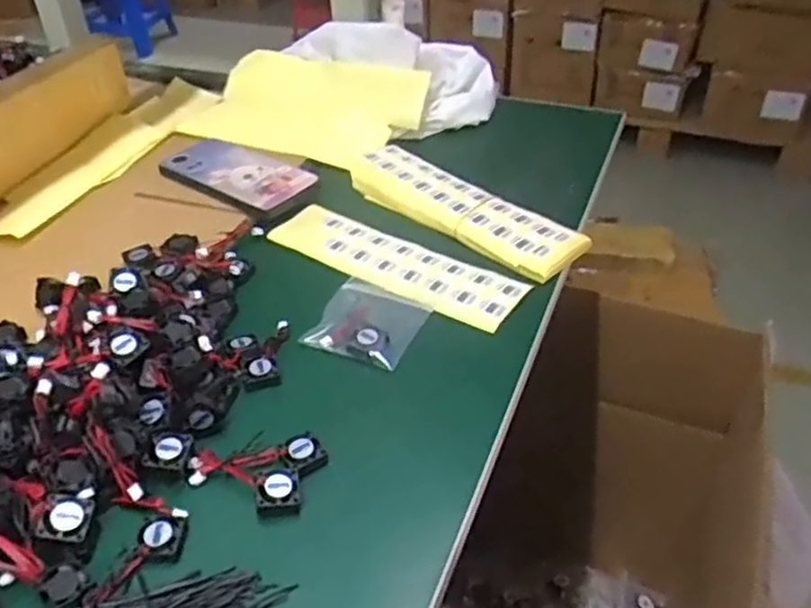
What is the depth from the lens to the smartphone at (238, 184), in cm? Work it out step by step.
Edge pixels: (186, 148), (303, 207)
True span across the line of sight ≈ 13.3 cm
Span in the image = √((303 - 186)² + (207 - 148)²) = 131 px
Focal length ≈ 720 px
Distance = focal length × true span / span in the image = 720 × 13.3 / 131 = 73.1 cm
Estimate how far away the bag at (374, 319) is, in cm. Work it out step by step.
Edge pixels: (299, 341), (432, 310)
True span across the line of sight ≈ 10.8 cm
Span in the image = √((432 - 299)² + (341 - 310)²) = 137 px
Distance = focal length × true span / span in the image = 720 × 10.8 / 137 = 56.8 cm
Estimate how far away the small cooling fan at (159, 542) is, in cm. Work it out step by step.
Edge pixels: (137, 538), (185, 538)
True span across the line of sight ≈ 2.8 cm
Span in the image = 185 - 137 = 48 px
Distance = focal length × true span / span in the image = 720 × 2.8 / 48 = 42.0 cm
